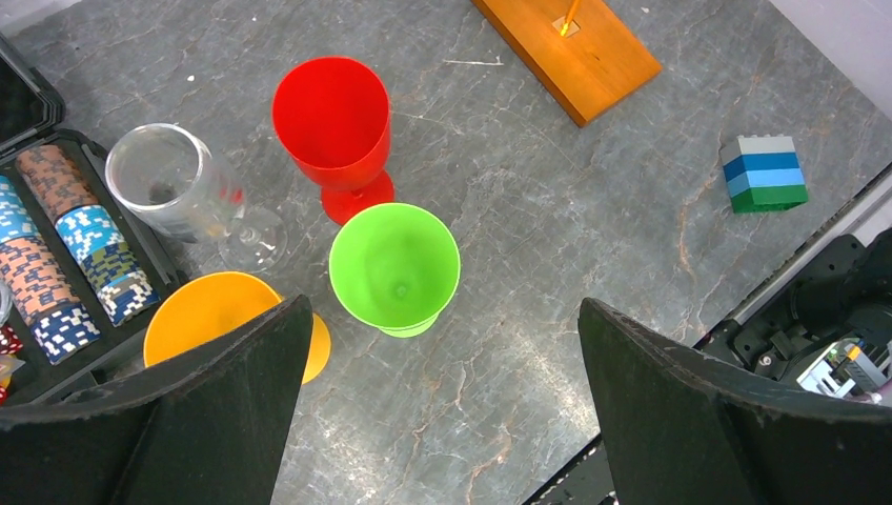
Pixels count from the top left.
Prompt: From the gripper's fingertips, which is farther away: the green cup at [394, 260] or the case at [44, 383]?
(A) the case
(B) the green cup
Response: (A)

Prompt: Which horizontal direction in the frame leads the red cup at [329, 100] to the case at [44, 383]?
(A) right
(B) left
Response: (B)

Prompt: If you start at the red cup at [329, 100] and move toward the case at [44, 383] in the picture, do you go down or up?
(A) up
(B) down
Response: (B)

